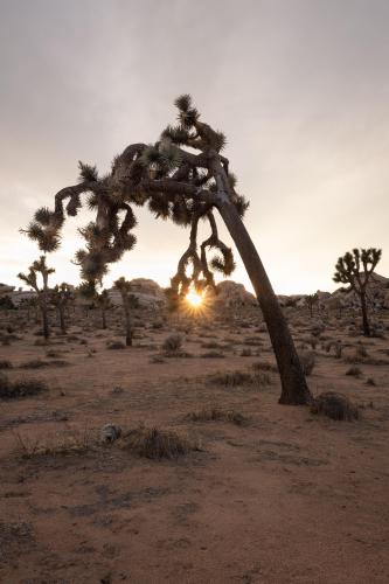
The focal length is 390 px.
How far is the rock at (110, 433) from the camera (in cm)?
545.7
